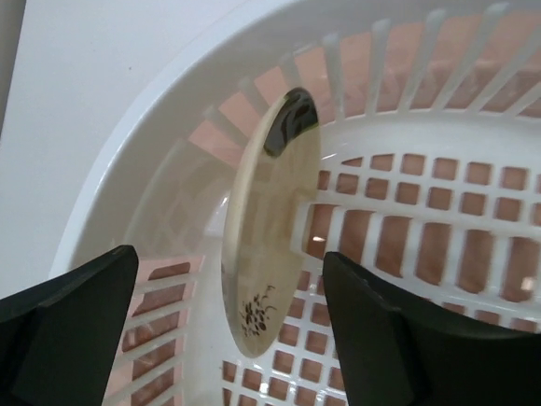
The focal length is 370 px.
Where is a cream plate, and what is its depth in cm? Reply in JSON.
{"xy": [267, 231], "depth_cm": 20.1}
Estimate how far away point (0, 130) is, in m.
0.401
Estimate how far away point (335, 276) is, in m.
0.131
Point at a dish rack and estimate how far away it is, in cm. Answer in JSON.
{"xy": [392, 44], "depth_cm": 17.2}
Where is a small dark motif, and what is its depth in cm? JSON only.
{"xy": [256, 315], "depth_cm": 20.1}
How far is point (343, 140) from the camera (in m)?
0.277
